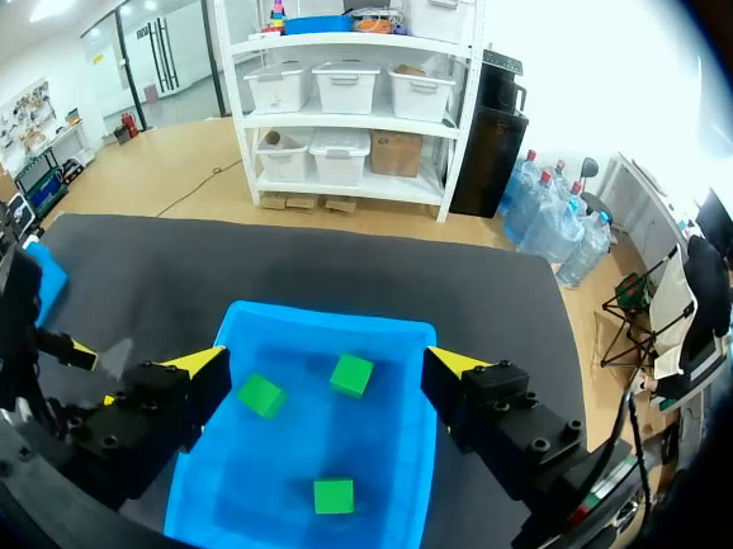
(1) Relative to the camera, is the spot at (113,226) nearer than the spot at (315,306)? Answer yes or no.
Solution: no
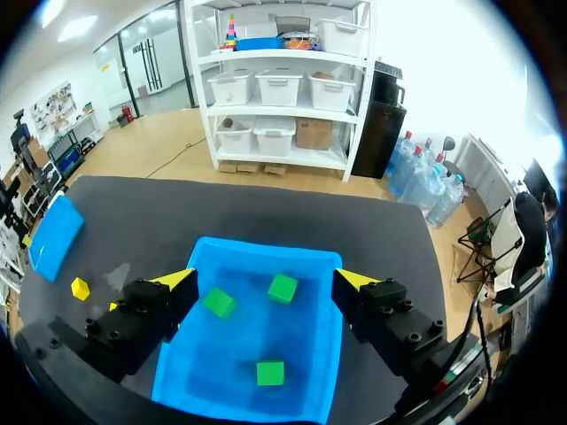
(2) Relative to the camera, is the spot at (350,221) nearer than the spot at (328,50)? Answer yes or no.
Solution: yes
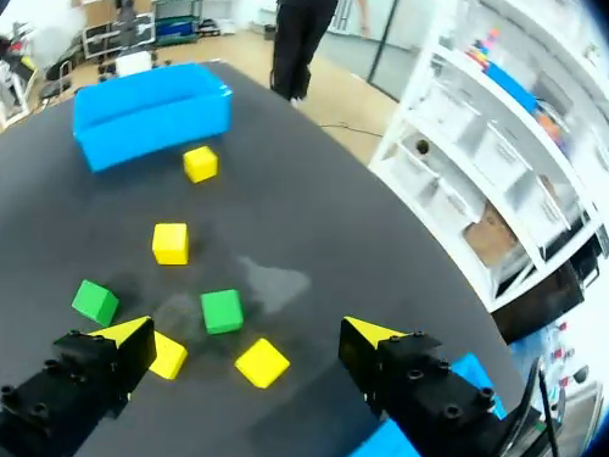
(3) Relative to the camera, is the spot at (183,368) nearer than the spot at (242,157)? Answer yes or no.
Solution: yes
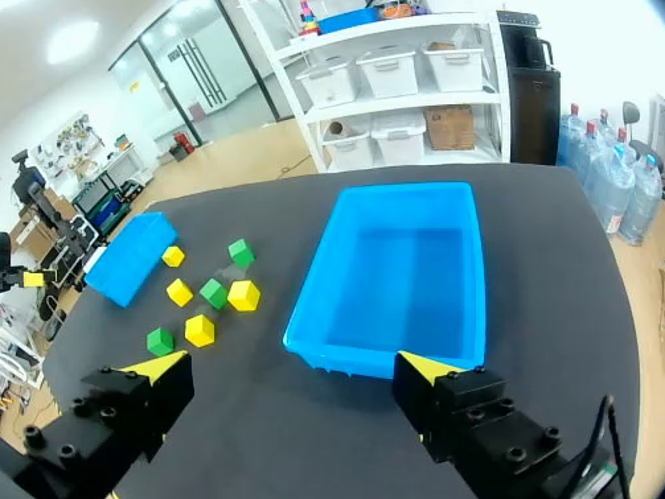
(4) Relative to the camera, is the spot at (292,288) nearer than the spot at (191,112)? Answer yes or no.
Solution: yes
